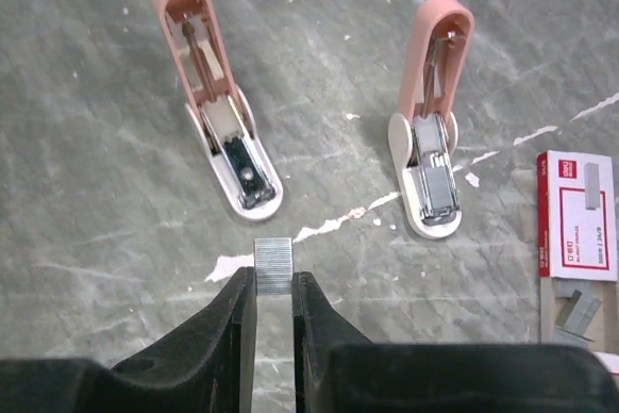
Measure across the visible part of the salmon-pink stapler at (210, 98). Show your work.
True size ~ 2.6 cm
Opposite edges: (186, 108), (239, 88)
Apparent size = sqrt((239 - 186)**2 + (108 - 88)**2) = 57 px
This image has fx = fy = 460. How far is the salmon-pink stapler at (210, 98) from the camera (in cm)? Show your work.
Depth = focal length * true size / apparent size = 460 * 2.6 / 57 = 21.0 cm
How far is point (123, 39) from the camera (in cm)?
24.4
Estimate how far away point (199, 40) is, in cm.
20.1
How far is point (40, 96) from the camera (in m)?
0.233
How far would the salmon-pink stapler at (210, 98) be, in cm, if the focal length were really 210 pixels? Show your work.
Depth = focal length * true size / apparent size = 210 * 2.6 / 57 = 9.6 cm
